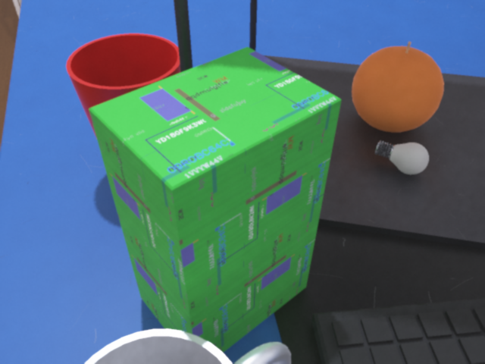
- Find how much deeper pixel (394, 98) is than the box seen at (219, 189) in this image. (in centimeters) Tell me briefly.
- It's 20.9cm deeper.
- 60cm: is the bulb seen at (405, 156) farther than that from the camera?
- No
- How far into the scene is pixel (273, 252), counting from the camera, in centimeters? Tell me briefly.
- The depth is 25.3cm.
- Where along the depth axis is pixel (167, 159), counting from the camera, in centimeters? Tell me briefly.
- The depth is 17.7cm.
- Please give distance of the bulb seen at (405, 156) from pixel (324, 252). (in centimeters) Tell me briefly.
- Just about 11.5cm.
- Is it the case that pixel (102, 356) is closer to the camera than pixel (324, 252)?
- Yes
